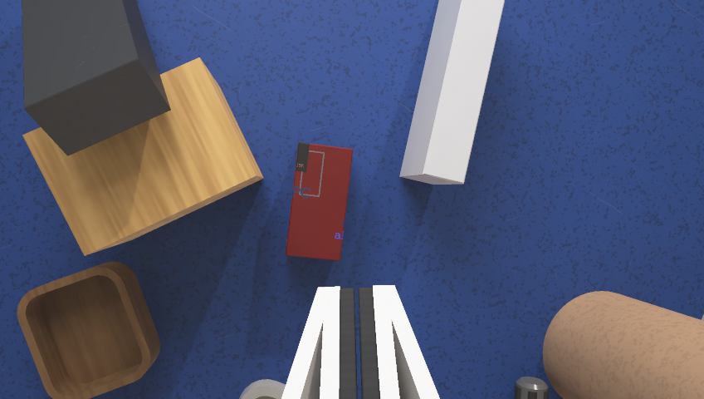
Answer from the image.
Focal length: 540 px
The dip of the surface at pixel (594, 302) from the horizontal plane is 90°.
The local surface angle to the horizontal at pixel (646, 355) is 90°.
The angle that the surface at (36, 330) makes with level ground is 90°.
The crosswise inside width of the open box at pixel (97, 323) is 6.3 centimeters.
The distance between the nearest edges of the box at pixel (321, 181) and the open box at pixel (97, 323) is 11.3 centimeters.
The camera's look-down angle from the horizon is 83°.
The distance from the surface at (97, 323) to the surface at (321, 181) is 19.9 centimeters.
